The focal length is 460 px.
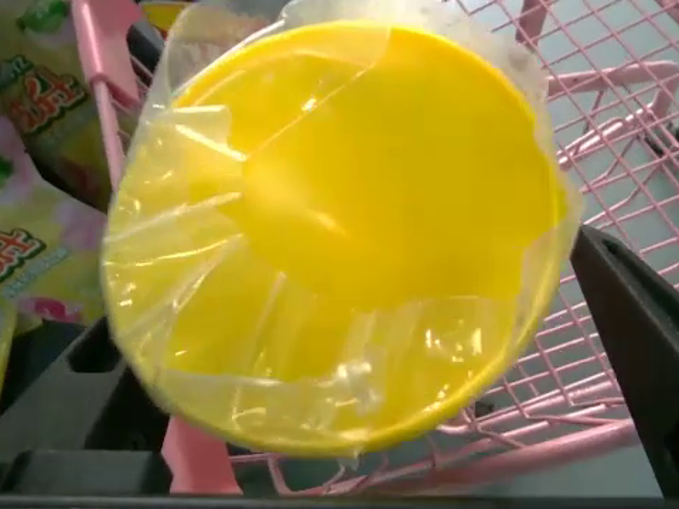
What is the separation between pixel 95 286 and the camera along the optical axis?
38.1cm

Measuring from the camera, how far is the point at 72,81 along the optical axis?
1.196 feet

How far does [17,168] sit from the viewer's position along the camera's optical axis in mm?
298

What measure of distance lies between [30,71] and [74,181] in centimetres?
9.1

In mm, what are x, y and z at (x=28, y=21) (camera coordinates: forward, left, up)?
(340, 224, 169)

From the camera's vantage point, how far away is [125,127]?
0.805 feet

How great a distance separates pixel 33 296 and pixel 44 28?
0.670 ft

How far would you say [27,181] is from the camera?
300 millimetres

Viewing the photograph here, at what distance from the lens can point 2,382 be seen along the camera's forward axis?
1.513ft

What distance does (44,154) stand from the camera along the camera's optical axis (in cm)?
39.6

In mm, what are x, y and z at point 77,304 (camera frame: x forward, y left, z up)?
(396, 221, -42)

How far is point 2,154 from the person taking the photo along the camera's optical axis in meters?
0.297

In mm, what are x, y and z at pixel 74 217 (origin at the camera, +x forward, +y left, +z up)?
(325, 184, 26)

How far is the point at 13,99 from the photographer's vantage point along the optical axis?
375 mm
